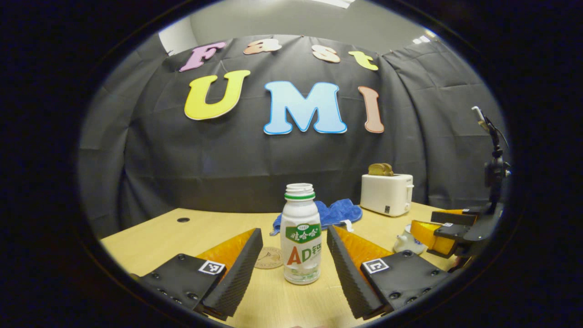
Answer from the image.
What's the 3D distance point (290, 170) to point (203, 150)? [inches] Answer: 15.4 in
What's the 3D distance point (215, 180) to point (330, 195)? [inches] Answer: 19.5 in
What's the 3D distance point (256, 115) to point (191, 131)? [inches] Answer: 12.7 in
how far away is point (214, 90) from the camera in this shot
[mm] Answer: 537 mm
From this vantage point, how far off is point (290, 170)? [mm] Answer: 573 mm
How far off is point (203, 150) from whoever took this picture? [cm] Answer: 54.6 cm
